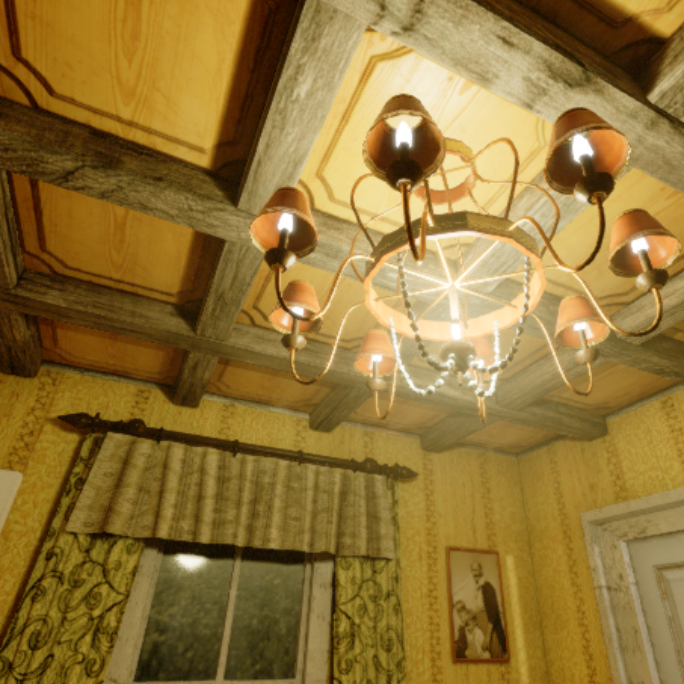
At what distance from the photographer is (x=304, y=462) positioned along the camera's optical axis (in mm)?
3099

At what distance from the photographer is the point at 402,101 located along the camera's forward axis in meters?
0.88

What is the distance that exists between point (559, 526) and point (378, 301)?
2733 millimetres

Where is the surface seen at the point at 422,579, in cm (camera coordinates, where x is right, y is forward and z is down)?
(51, 303, 148)

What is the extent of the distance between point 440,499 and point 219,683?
166 cm

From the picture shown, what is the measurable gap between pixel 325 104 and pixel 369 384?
0.83 metres

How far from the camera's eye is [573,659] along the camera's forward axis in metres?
2.91

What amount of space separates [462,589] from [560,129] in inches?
118

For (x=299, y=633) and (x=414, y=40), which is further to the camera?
(x=299, y=633)

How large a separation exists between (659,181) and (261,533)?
2.43 meters

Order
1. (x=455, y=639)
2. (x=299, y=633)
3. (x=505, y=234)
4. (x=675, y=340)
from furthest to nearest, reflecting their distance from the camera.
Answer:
(x=455, y=639) → (x=299, y=633) → (x=675, y=340) → (x=505, y=234)

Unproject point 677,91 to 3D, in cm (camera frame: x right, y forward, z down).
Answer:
(84, 113, -63)

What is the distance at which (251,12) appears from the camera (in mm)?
1175

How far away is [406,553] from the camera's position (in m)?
3.07

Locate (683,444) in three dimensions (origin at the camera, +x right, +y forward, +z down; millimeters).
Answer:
(1904, 2554, 571)

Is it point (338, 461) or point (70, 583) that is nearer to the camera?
point (70, 583)

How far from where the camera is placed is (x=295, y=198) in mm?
1101

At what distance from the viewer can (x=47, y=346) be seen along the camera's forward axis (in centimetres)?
268

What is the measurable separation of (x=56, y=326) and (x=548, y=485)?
10.6 feet

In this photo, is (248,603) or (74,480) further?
(248,603)

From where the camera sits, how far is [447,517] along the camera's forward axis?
3.30 m

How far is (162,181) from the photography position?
1.51 metres

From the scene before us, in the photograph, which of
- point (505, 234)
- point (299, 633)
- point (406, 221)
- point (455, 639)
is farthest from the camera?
point (455, 639)
